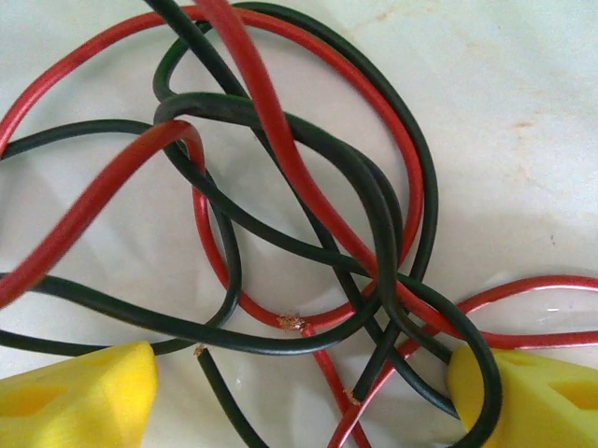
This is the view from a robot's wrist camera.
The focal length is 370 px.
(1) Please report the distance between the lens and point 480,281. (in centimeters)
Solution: 9.4 cm
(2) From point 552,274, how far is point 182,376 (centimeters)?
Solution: 10.2 cm
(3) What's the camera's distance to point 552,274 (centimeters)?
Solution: 9.2 cm
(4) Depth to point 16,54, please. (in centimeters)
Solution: 10.4 cm
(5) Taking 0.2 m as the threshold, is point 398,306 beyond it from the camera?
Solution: no
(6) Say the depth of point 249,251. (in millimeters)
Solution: 99 mm
